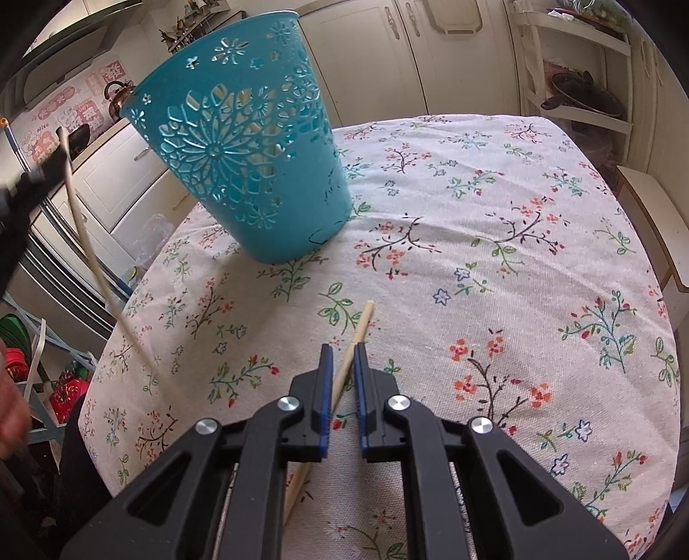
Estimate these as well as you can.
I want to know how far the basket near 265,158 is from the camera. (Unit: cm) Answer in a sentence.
Its depth is about 12.7 cm.

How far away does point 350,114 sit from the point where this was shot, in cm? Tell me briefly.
Estimated at 92.6 cm.

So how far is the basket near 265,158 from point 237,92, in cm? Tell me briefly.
Best guess: 4.2 cm.

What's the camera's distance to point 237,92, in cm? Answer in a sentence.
It's 9.4 cm away.

